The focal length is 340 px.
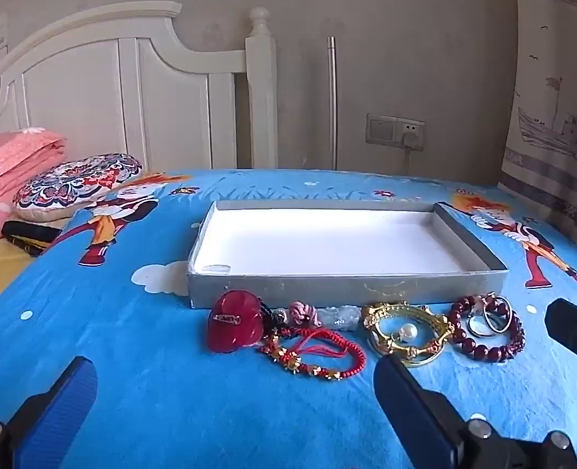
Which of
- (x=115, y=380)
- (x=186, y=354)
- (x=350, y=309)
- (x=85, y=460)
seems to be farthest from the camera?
(x=350, y=309)

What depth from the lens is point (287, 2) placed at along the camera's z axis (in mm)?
817

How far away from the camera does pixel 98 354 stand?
201 millimetres

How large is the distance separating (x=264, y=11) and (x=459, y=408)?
970 mm

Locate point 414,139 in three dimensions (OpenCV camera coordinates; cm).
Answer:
(37.4, -28.0, 91.4)

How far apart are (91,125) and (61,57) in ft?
1.066

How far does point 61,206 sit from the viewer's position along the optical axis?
2.103ft

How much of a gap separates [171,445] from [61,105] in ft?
4.351

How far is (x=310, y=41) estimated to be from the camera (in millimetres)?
858

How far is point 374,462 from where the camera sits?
14.3cm

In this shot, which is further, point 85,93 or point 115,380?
point 85,93

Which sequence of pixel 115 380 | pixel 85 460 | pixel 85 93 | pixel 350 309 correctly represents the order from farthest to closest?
pixel 85 93
pixel 350 309
pixel 115 380
pixel 85 460

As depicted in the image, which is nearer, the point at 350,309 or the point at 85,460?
the point at 85,460

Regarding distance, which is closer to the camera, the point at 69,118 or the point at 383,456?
the point at 383,456

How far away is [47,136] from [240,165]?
74.4cm

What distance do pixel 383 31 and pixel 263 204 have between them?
2.456ft

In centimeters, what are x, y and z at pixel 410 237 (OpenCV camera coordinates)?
(14.7, 0.1, 38.4)

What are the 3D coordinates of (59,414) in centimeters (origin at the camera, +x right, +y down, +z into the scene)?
(-6.0, 4.8, 6.5)

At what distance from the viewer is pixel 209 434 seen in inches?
6.14

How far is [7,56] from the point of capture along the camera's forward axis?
0.907 meters

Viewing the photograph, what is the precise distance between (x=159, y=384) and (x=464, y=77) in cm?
103.5

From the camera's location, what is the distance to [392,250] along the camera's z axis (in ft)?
1.164

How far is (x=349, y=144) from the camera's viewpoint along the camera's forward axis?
0.959 meters
